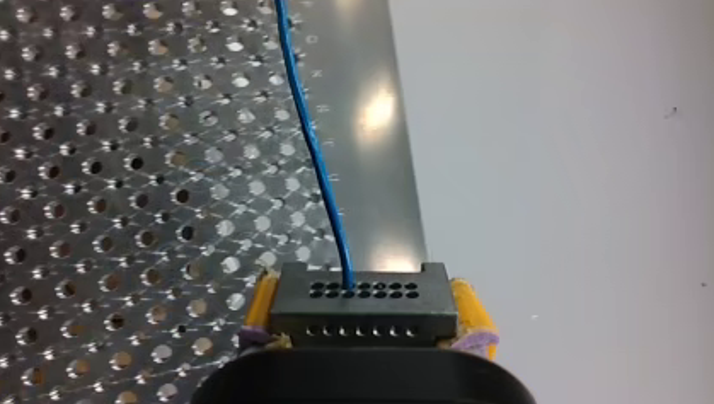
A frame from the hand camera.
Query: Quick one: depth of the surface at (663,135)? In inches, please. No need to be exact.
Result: 14 inches
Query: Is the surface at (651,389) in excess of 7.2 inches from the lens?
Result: yes
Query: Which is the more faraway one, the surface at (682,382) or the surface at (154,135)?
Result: the surface at (682,382)
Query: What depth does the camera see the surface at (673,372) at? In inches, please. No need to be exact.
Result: 13 inches
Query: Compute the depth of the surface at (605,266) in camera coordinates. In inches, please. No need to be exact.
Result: 13 inches
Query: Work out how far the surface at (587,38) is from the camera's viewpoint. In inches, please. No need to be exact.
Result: 13 inches
